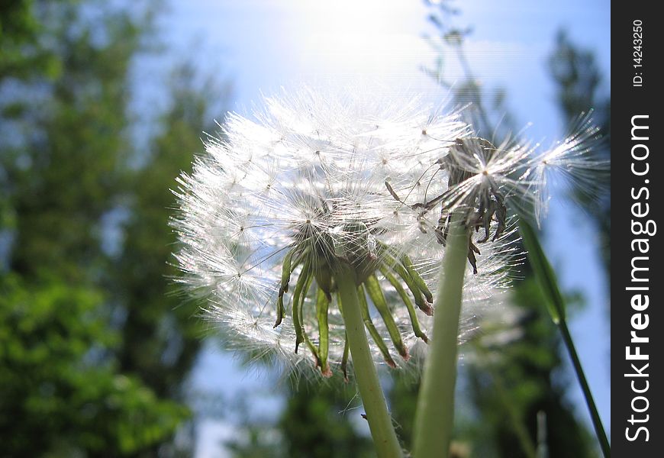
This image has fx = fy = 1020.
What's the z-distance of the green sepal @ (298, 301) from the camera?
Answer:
141 mm.
